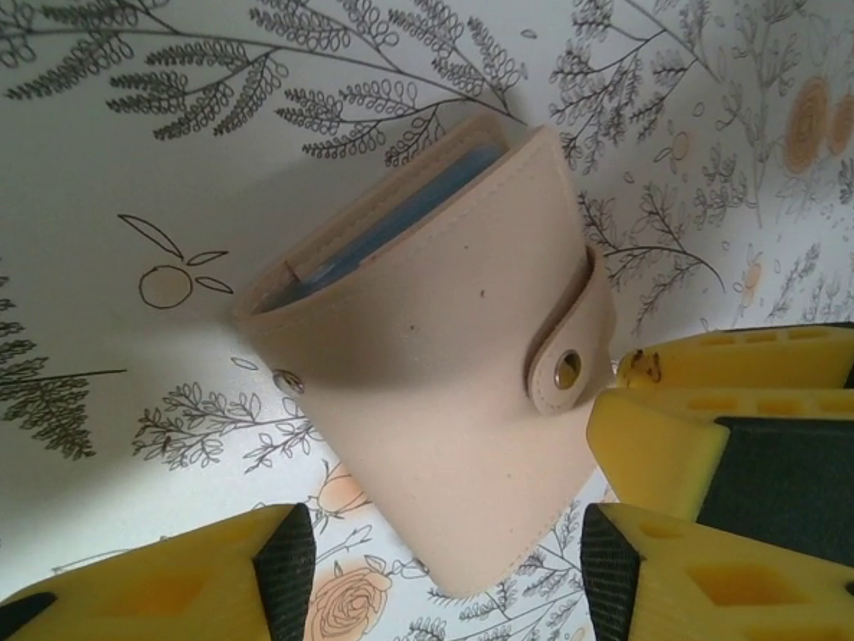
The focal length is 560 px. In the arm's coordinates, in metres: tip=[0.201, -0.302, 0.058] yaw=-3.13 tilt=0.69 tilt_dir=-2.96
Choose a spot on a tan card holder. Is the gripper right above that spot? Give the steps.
Tan card holder: at (437, 337)
Spot straight below the gripper: (352, 453)
Offset right in the image ≈ 0.016 m
Offset up in the image ≈ 0.024 m
Image right, in the arm's axes = (cos(yaw), sin(yaw)) = (cos(-3.13), sin(-3.13)) = (-1.000, -0.012)
Image up, in the arm's axes = (-sin(yaw), cos(yaw)) = (0.012, -1.000)
Move = offset right · image right + offset up · image up = 0.016 · (-1.000, -0.012) + 0.024 · (0.012, -1.000) = (-0.016, -0.024) m
Goal = tip + move = (0.201, -0.302) + (-0.016, -0.024) = (0.185, -0.326) m
Distance to move = √((-0.016)² + (-0.024)²) = 0.029 m
Lined up (within 0.02 m)? 0.029 ≥ 0.02, so no
